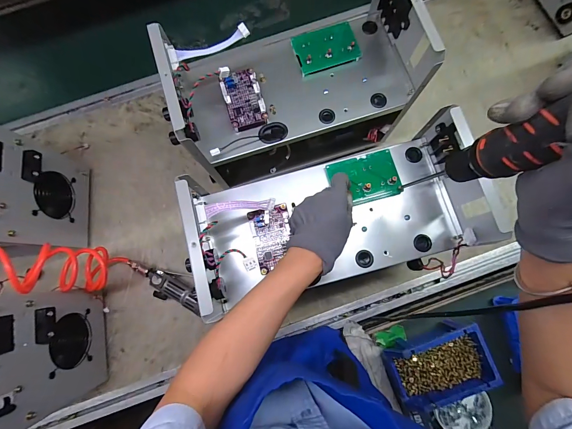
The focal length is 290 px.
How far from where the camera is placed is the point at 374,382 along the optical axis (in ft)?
1.754

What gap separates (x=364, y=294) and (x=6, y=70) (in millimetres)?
1011

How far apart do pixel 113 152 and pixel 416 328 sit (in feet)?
2.432

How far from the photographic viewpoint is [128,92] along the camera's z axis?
2.222 feet

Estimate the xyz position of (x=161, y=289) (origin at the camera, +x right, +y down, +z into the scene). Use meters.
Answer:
(-0.248, 0.150, 0.570)

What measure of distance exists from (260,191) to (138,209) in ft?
1.119

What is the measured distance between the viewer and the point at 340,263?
17.46 inches

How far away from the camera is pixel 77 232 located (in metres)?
0.581

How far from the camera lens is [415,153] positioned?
455 millimetres

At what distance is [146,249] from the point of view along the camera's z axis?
0.620 m

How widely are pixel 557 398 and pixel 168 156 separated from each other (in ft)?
2.328

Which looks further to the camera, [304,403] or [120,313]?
[120,313]

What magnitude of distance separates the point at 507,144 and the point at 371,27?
0.399 meters

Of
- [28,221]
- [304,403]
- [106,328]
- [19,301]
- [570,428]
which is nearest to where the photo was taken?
[570,428]

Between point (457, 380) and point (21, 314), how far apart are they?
2.264ft

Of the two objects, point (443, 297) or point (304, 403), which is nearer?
point (304, 403)

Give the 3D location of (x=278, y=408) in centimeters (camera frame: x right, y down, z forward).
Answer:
(-0.9, 21.2, 31.3)

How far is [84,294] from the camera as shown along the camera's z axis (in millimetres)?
533

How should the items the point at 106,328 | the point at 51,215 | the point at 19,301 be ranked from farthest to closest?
the point at 106,328
the point at 51,215
the point at 19,301

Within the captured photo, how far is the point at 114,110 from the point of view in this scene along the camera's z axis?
67.2 centimetres

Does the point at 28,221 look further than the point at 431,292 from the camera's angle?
No

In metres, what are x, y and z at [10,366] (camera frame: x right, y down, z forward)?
(-0.366, 0.202, 0.381)

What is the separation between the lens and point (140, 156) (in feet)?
2.138
